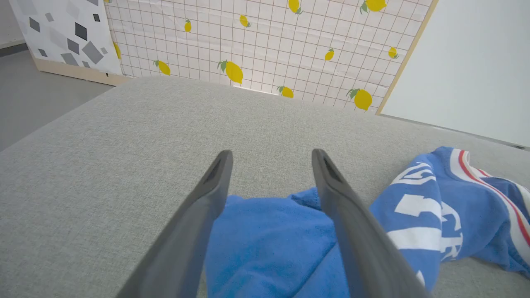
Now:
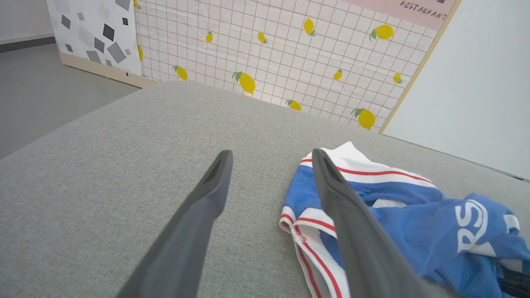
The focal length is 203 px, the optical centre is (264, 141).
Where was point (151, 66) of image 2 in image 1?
[131, 63]
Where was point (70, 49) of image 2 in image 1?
[44, 54]
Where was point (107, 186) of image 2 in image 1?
[56, 213]
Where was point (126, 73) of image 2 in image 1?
[106, 74]
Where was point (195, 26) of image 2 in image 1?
[171, 15]
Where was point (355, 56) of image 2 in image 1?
[347, 32]
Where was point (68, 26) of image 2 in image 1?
[37, 29]
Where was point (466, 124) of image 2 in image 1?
[466, 96]
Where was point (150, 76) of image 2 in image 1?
[132, 74]
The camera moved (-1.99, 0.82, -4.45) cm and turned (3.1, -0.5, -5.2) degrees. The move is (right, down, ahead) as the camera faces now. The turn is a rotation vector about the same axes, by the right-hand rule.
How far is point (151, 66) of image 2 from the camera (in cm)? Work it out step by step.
Same point in image 1: (131, 63)
Lens distortion: small
With the camera's turn undone = (131, 63) rotated by (-3.1, 0.5, 5.2) degrees = (143, 64)
Disparity in x = 143 − 151 = -8 px, too small to triangulate
Estimated depth ≈ 102.7 cm
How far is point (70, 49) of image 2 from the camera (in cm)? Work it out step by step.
Same point in image 1: (44, 54)
Lens distortion: too large to triangulate
Estimated depth ≈ 107.5 cm
